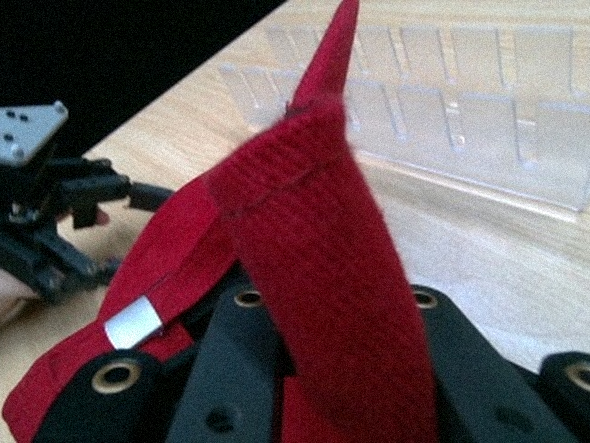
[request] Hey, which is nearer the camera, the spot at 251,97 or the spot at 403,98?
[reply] the spot at 403,98
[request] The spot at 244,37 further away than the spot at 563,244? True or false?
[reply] true
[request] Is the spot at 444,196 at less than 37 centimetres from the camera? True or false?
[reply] true
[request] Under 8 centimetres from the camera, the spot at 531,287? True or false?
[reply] false
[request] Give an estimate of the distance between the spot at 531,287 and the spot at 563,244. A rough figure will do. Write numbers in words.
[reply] three centimetres
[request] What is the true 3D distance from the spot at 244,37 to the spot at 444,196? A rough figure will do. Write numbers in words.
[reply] forty-four centimetres
